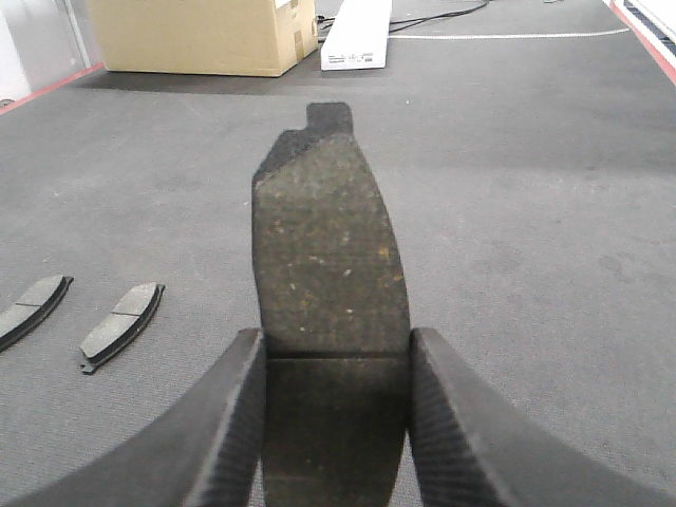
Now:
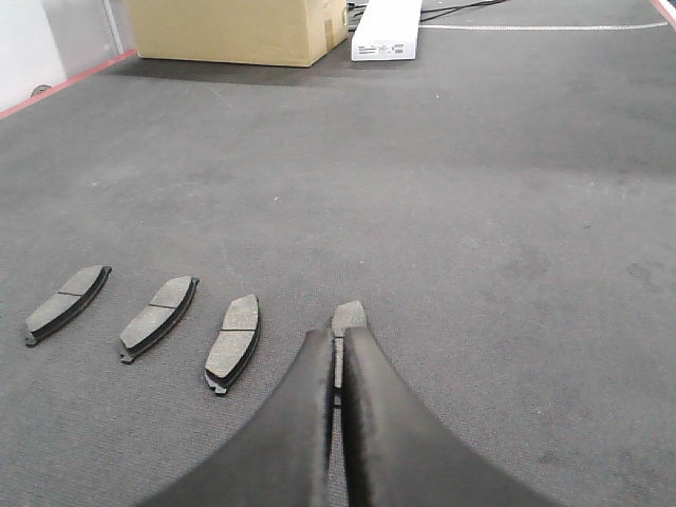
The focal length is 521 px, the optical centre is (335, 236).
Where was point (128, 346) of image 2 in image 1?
[89, 356]
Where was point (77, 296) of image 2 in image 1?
[36, 307]
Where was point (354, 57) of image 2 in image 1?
[324, 66]
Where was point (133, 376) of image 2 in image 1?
[94, 387]
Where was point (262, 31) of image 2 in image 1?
[231, 41]
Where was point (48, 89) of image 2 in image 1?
[11, 103]
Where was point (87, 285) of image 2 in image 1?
[46, 296]
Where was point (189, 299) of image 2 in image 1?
[154, 306]
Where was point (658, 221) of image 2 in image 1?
[627, 214]
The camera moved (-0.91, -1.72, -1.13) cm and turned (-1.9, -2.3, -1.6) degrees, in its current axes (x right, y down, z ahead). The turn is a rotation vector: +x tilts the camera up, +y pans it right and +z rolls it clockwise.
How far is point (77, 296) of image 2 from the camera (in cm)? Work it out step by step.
Same point in image 1: (36, 307)
Lens distortion: small
Corrected for the turn = (36, 307) rotated by (1.9, 2.3, 1.6) degrees = (63, 280)
Disparity in y = 280 - 296 = -16 px
Pixels from centre = 280 - 236 = 44 px
Depth = (focal length * move down - pixels from centre * move ahead) / disparity = (521 * (-1.72) - 44 * (-1.13)) / (-16) = (-896.12 - (-49.72)) / (-16) = -846.4 / (-16) = 52.9 cm
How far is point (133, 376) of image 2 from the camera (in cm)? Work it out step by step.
Same point in image 1: (94, 387)
Lens distortion: small
Corrected for the turn = (94, 387) rotated by (1.9, 2.3, 1.6) degrees = (117, 360)
Disparity in x = 117 - 133 = -16 px
Pixels from centre = 117 - 335 = -218 px
Depth = (focal length * move right - pixels from centre * move ahead) / disparity = (521 * (-0.91) - (-218) * (-1.13)) / (-16) = (-474.11 - 246.34) / (-16) = -720.45 / (-16) = 45.0 cm
